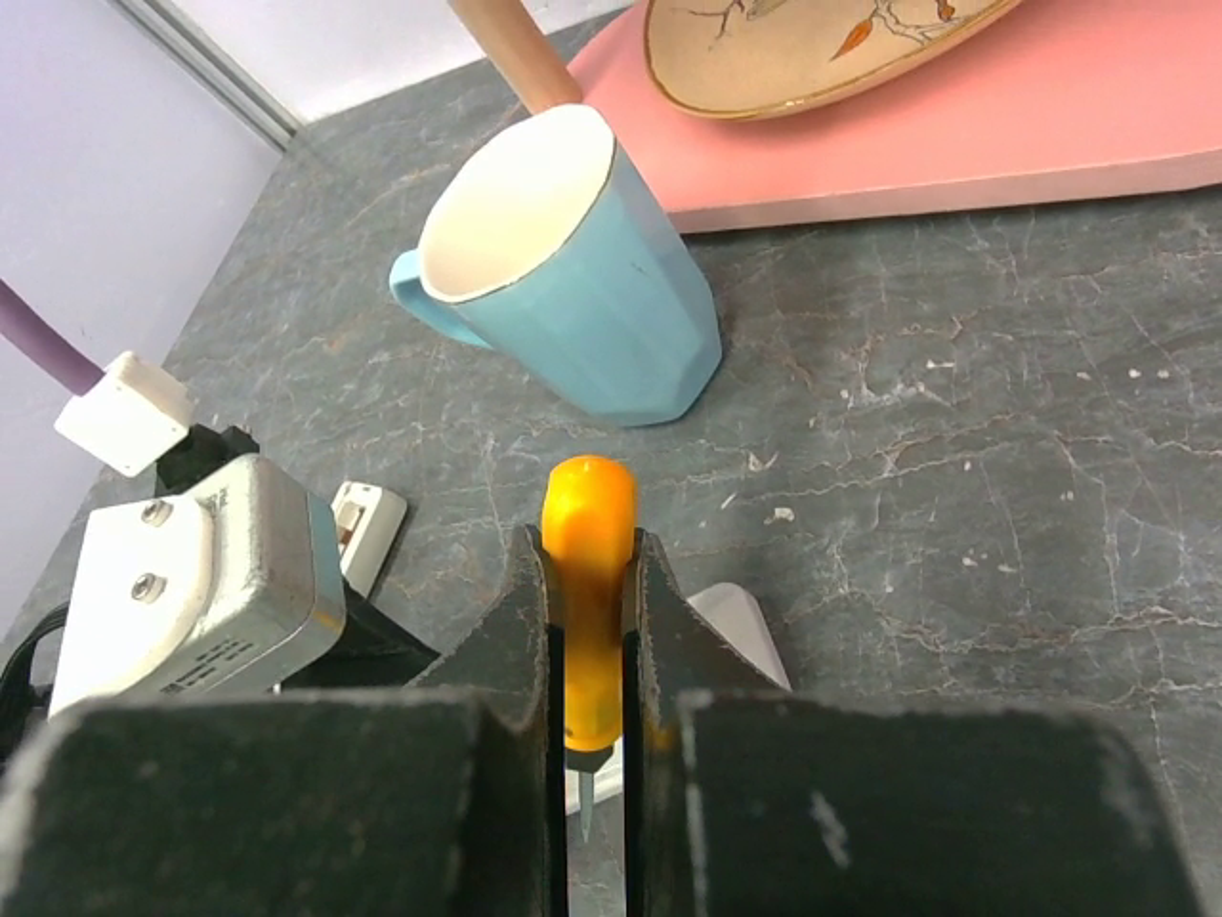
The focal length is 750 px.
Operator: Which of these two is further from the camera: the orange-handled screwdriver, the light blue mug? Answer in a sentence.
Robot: Between the light blue mug and the orange-handled screwdriver, the one that lies farther from the camera is the light blue mug.
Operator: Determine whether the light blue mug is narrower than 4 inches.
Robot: yes
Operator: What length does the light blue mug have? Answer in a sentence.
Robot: At its longest, the light blue mug measures roughly 4.8 inches.
